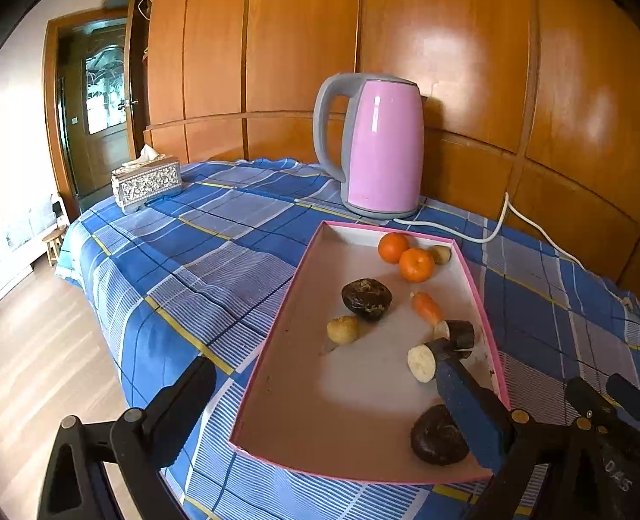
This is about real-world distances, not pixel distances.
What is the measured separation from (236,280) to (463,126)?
1.718 feet

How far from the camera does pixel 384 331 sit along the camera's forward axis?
0.774 ft

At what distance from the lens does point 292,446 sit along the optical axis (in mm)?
146

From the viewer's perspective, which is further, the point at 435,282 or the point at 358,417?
the point at 435,282

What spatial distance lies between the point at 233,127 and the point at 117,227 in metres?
0.52

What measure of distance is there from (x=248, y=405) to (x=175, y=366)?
0.330ft

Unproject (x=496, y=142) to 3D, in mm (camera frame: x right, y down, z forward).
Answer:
(362, -252, 423)

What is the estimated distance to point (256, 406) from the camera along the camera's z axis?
0.16 meters

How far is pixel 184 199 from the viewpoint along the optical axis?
0.54m

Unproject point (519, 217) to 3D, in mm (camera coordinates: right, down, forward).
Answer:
(392, -93, 409)

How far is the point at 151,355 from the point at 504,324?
38.9cm

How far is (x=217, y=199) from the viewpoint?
52.3 centimetres

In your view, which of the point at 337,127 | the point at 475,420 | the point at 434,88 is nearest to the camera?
the point at 475,420

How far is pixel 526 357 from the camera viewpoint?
20.5 cm

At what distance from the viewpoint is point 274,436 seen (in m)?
0.15

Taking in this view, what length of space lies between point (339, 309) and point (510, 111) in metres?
0.53

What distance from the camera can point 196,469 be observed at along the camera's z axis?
0.514 feet

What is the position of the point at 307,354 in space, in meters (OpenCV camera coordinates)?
(-0.011, 0.079, 0.214)

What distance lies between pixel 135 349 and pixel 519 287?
506 mm

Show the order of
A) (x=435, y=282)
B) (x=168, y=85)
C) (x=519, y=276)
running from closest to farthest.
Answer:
(x=435, y=282) < (x=519, y=276) < (x=168, y=85)

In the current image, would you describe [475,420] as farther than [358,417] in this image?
No

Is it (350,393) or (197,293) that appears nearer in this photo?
(350,393)

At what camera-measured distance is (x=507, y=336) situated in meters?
0.23
